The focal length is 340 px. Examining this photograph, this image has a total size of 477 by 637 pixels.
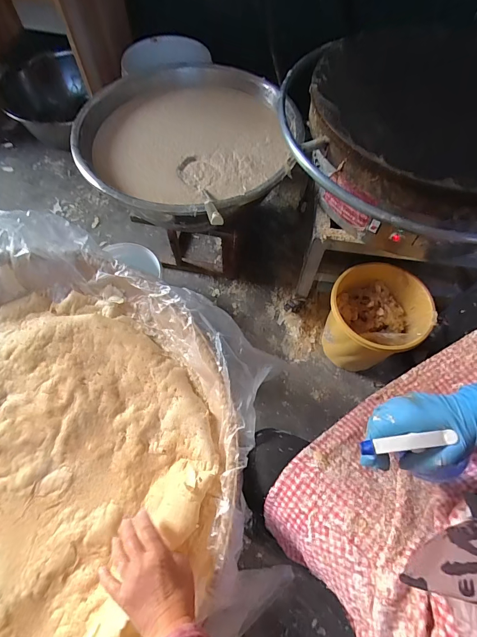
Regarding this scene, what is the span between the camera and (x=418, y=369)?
23.67 inches

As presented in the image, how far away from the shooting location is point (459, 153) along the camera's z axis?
148.1cm

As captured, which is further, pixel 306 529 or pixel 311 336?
pixel 311 336

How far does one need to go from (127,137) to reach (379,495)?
1.03 meters

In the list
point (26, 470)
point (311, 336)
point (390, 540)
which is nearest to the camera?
point (390, 540)

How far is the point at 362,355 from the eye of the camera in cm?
88.3

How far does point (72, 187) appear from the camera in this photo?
1.40 meters

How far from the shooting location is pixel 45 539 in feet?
1.62

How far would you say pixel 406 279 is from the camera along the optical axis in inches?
34.57

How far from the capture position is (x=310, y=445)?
1.663 feet

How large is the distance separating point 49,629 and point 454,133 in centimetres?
188.6

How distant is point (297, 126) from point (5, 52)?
140.5cm

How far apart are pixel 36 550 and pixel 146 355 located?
0.32m

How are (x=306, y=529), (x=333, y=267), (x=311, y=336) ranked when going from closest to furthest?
(x=306, y=529)
(x=333, y=267)
(x=311, y=336)

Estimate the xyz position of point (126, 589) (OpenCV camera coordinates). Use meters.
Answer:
(-0.127, 0.308, 0.382)

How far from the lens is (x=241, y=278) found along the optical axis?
1173mm

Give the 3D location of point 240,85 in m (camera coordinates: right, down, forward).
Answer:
(0.006, -0.742, 1.069)

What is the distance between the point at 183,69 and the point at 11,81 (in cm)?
87.4

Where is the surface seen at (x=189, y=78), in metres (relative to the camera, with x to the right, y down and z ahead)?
(-0.158, -0.771, 1.081)

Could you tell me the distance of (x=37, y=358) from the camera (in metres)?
0.61

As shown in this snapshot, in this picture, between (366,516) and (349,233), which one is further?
(349,233)

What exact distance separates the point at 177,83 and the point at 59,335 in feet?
3.05

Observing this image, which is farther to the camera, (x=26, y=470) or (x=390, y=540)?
(x=26, y=470)
